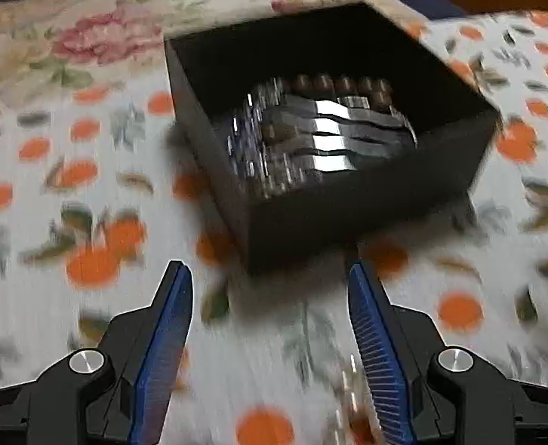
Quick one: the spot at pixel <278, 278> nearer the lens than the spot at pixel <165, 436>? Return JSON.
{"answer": false}
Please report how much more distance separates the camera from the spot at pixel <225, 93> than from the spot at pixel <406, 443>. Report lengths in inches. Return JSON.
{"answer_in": 7.8}
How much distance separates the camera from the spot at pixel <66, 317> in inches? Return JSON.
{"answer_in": 7.5}
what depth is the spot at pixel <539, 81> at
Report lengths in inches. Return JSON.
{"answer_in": 12.2}
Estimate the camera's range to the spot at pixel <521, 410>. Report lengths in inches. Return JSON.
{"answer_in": 2.7}
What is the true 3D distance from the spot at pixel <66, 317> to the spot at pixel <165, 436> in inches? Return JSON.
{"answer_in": 2.8}
